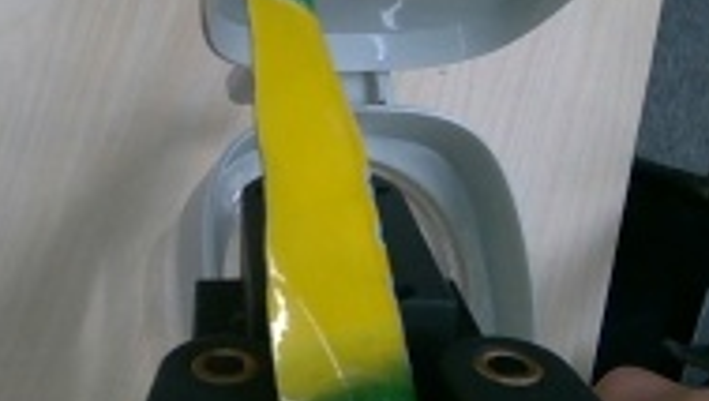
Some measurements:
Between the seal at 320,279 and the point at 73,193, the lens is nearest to the seal at 320,279.
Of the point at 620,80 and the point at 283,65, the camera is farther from the point at 620,80.
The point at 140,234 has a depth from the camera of 26.5 cm.
